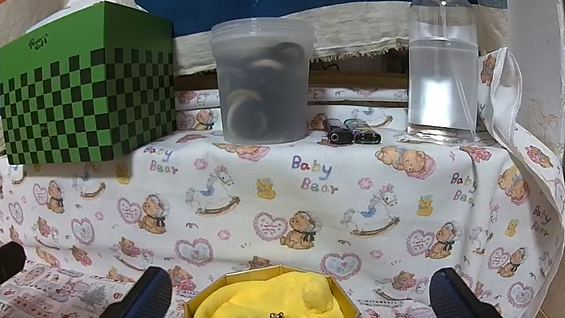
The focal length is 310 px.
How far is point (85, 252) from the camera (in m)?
0.27
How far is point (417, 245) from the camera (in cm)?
24.9
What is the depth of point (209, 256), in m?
0.26
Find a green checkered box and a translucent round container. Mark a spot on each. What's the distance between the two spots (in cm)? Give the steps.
Green checkered box: at (86, 83), depth ≈ 19.3 cm
Translucent round container: at (260, 57), depth ≈ 22.6 cm
Offset in the image plane ≈ 14.3 cm
Depth offset = 22.6 - 19.3 = 3.3 cm
Distance = √(offset in the image plane² + depth offset²) = √(14.3² + 3.3²) = 14.7 cm
